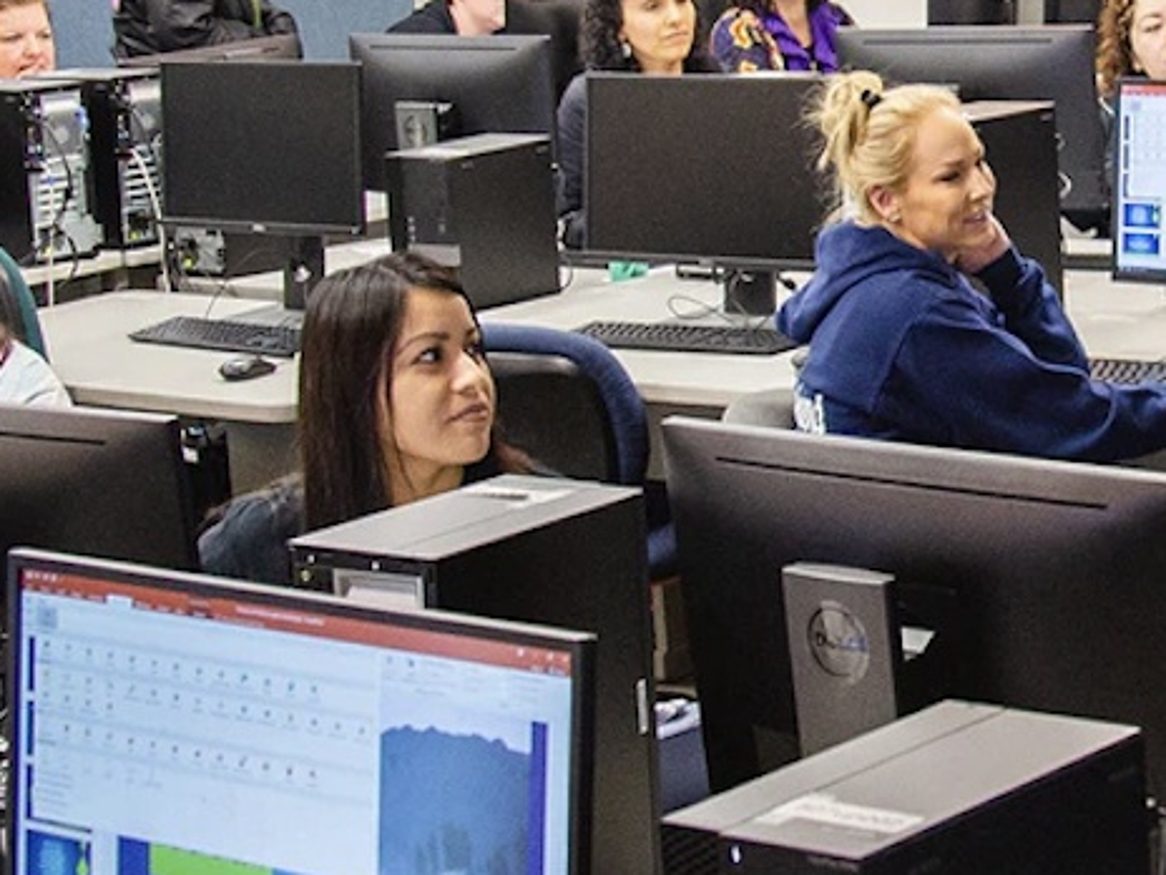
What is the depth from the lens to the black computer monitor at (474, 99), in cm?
555.9
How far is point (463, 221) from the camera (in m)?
5.293
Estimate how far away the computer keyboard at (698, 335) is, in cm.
500.4
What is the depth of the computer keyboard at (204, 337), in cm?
528.1
